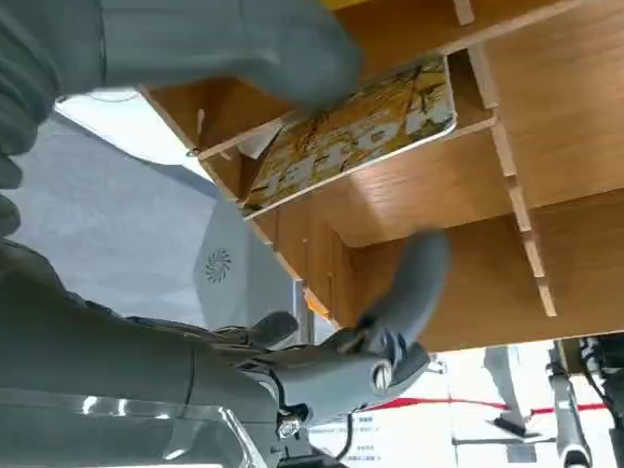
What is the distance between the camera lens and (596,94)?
0.561 feet

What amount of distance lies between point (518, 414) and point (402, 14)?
350.1 centimetres

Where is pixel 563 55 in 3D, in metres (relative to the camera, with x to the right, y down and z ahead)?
(0.089, -0.064, 0.162)

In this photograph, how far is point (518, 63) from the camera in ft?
0.546

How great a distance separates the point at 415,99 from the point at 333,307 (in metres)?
0.137

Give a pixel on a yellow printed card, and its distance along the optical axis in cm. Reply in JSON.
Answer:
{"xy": [358, 129], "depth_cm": 11.4}

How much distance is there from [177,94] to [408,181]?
0.358 feet

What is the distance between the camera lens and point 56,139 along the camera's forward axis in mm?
1550

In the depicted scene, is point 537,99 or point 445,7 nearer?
point 445,7

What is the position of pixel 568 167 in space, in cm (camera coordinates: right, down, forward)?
(11.2, -2.9, 19.8)

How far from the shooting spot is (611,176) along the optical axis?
19.8 cm

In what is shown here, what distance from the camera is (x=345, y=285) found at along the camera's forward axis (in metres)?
0.246

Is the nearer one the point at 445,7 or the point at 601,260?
the point at 445,7

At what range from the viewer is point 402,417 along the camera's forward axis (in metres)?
5.148

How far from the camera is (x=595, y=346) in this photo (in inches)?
64.26

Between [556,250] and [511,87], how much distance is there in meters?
0.080

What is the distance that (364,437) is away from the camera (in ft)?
16.669

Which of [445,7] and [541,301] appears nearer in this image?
[445,7]
